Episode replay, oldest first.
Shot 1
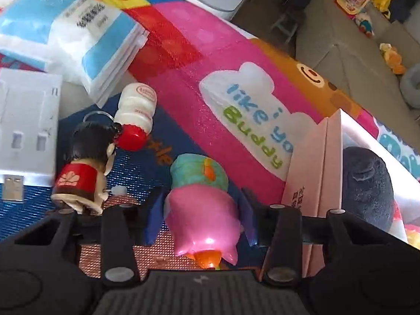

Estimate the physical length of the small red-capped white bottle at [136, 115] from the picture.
Along its longest axis, the small red-capped white bottle at [136, 115] measures 48mm.

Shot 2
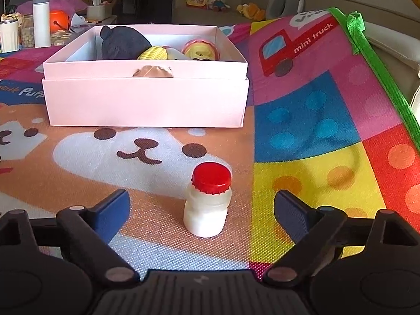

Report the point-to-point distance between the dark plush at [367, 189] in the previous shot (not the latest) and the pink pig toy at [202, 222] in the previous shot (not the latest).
The estimated distance from the pink pig toy at [202, 222] in the previous shot (not the latest) to the dark plush at [367, 189] in the previous shot (not the latest) is 148mm.

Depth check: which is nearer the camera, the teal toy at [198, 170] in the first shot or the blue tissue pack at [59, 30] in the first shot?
Of the two, the teal toy at [198, 170] in the first shot and the blue tissue pack at [59, 30] in the first shot, the one nearest the camera is the teal toy.

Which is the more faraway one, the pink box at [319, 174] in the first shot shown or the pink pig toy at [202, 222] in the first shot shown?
As for the pink box at [319, 174] in the first shot shown and the pink pig toy at [202, 222] in the first shot shown, the farther away is the pink box.

